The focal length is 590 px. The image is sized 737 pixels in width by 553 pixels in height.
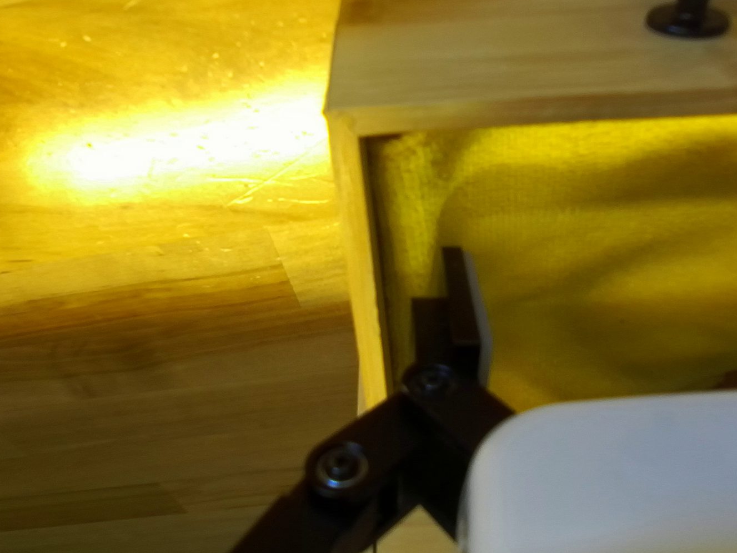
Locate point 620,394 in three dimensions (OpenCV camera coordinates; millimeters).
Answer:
(101, 47, 233)

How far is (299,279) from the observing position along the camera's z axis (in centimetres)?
24.6

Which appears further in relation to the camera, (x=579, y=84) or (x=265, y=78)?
(x=265, y=78)

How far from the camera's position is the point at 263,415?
317 millimetres

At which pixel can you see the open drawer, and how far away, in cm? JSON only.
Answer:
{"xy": [604, 61], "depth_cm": 11.3}

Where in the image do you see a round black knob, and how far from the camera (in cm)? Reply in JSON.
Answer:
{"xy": [686, 11], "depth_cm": 11.8}

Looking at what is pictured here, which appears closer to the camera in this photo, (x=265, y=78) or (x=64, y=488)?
(x=265, y=78)

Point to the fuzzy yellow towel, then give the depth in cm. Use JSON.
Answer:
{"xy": [645, 204], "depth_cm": 18.5}

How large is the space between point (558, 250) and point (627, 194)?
0.092 feet

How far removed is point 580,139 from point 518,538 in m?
0.14

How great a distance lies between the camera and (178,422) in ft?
1.06

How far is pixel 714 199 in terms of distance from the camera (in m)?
0.18

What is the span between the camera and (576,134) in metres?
0.17

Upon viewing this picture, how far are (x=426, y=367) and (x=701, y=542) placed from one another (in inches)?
2.09

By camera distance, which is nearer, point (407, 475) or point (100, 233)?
point (407, 475)

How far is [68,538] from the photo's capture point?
1.407 ft

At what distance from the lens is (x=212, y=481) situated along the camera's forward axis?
0.37m

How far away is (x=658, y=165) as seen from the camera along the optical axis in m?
0.18

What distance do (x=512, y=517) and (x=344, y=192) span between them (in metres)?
0.07

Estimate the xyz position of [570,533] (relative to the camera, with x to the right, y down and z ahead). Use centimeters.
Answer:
(2.2, 2.8, 6.3)
